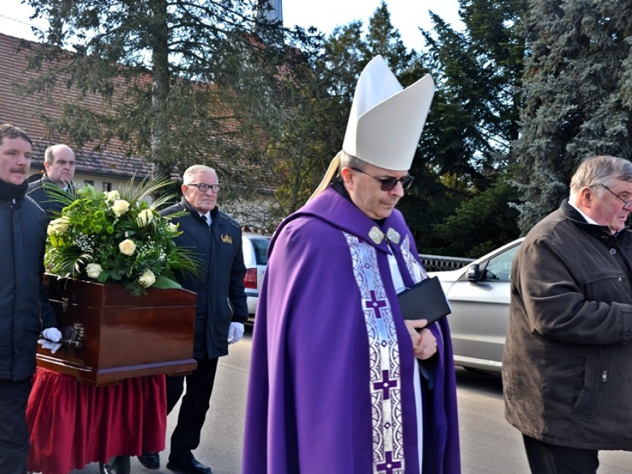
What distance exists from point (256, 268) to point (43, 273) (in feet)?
24.6

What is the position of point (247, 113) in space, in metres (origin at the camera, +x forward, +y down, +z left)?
(19.95, -3.34, 1.86)

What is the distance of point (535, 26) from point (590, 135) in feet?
9.76

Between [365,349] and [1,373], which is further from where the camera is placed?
[1,373]

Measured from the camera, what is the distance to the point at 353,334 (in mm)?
2443

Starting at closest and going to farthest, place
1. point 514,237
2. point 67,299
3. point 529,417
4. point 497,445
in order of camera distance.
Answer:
point 529,417
point 67,299
point 497,445
point 514,237

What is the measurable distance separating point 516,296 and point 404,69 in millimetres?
21636

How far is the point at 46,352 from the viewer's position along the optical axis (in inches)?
165

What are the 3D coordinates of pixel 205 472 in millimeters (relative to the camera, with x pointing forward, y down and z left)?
(4850, 1545, 723)

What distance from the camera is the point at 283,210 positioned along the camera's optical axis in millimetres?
22411

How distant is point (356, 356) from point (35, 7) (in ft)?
66.7

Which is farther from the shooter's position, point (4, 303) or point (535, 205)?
point (535, 205)

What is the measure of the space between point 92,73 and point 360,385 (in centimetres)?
1880

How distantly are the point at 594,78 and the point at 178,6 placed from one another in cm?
1129

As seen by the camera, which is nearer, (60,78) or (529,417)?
(529,417)

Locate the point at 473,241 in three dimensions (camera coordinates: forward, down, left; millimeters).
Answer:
(19025, 104, -4027)

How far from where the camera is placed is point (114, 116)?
20.5m

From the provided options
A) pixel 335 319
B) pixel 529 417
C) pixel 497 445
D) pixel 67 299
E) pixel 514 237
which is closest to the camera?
pixel 335 319

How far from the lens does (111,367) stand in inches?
155

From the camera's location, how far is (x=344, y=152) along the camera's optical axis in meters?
2.72

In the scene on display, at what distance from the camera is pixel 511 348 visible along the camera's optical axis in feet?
11.5

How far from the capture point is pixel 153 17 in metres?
19.3

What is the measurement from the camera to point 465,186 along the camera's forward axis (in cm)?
2263
